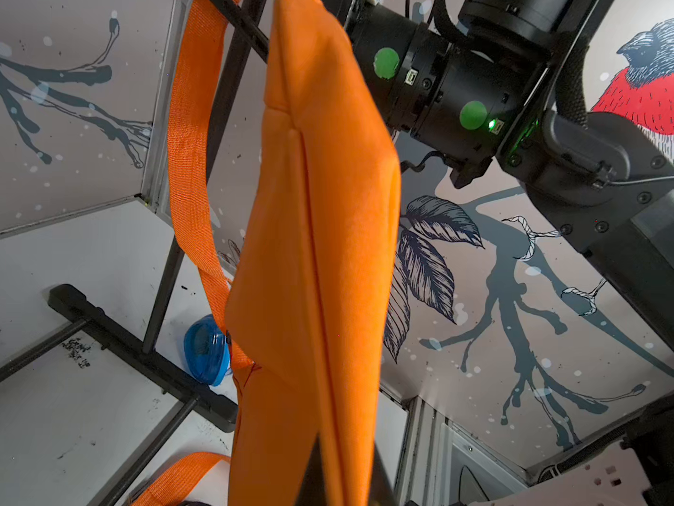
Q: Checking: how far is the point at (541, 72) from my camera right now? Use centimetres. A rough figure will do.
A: ~18 centimetres
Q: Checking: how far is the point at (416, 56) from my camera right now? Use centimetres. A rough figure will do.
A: ~19 centimetres
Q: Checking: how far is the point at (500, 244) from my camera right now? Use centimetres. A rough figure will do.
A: ~50 centimetres
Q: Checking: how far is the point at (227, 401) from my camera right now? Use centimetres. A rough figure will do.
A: ~46 centimetres
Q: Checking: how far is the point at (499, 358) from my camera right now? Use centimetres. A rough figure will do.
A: ~58 centimetres
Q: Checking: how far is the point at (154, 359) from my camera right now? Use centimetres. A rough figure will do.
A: ~46 centimetres
